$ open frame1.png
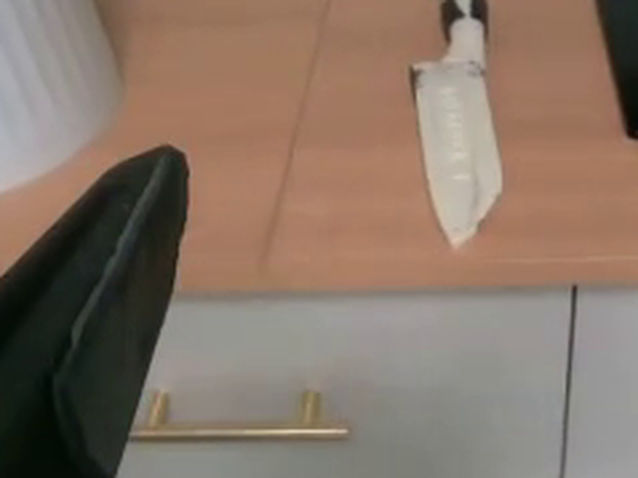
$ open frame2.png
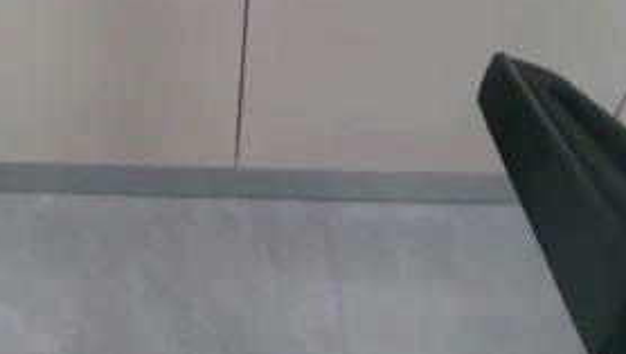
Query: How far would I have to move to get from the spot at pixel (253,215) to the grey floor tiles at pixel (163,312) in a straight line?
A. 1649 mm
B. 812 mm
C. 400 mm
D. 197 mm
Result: D
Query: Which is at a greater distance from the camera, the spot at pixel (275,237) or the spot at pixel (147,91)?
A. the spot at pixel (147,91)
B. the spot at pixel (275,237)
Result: B
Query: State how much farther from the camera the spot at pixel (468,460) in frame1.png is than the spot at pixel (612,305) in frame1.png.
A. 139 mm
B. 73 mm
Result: A
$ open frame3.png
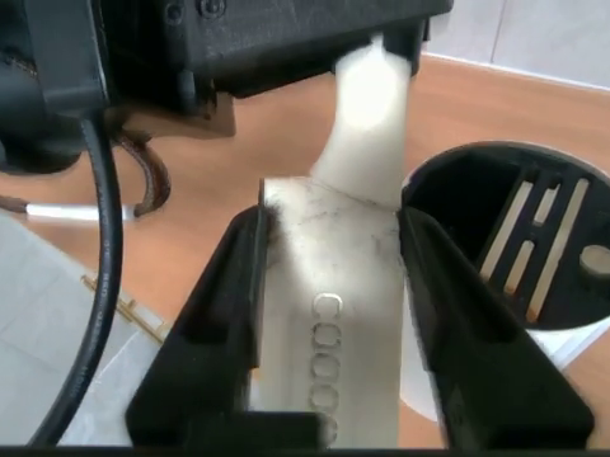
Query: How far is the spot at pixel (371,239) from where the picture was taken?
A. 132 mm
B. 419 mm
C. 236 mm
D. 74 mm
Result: A
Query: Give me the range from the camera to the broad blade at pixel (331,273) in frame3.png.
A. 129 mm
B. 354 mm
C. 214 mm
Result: A
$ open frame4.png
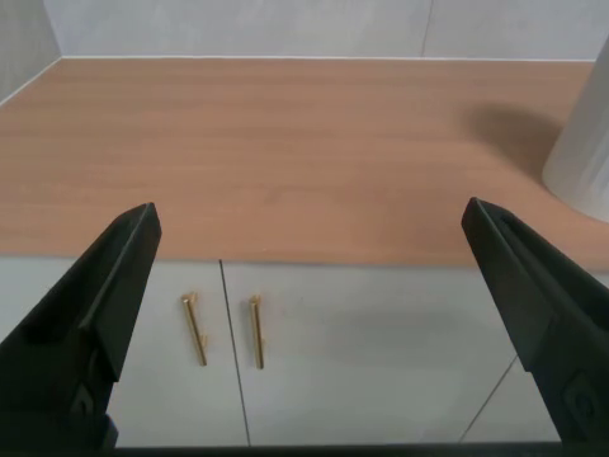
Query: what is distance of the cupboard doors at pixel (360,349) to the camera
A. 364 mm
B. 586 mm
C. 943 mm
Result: B
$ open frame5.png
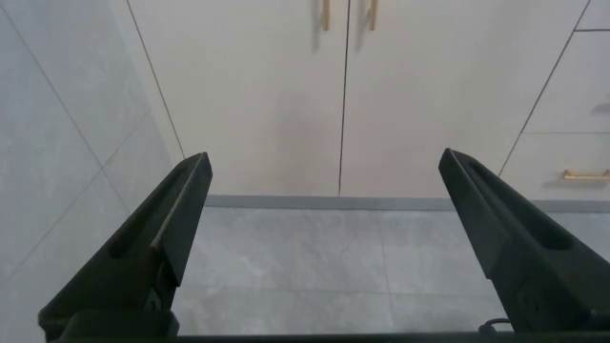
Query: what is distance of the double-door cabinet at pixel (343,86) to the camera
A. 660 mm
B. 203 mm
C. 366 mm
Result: A
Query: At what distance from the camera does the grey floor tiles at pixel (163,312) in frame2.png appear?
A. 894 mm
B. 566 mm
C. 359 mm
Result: A
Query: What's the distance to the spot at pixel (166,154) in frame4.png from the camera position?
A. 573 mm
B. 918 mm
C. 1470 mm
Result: A
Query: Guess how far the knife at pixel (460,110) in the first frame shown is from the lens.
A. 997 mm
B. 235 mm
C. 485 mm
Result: C
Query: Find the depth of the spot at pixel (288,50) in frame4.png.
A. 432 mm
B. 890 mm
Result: B
